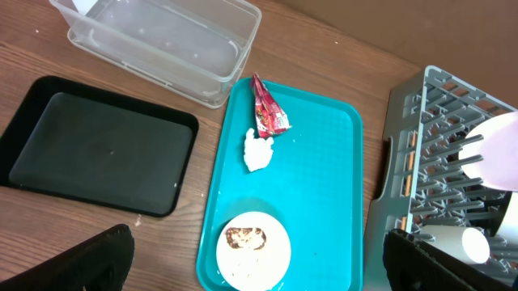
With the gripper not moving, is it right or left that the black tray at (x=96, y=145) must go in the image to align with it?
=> right
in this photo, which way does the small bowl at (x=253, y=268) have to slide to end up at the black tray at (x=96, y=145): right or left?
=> left
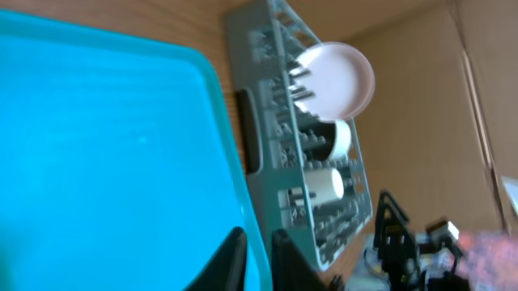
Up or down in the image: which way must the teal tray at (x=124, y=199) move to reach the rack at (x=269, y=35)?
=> up
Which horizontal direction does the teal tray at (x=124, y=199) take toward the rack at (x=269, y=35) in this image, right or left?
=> right
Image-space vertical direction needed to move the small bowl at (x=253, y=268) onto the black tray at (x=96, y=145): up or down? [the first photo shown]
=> up
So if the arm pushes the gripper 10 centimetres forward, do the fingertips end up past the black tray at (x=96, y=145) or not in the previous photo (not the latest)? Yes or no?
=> no
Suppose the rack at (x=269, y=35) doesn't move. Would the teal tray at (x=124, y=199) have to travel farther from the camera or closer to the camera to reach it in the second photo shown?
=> farther
